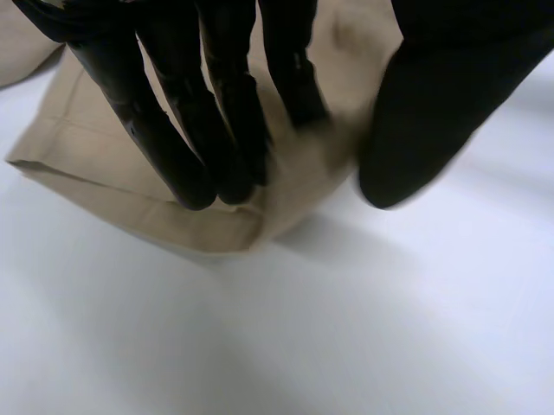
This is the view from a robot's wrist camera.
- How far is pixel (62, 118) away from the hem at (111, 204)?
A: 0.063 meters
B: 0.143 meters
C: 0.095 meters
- C
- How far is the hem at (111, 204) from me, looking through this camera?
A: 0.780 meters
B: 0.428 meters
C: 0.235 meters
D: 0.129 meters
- C
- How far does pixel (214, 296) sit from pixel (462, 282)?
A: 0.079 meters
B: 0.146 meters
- B
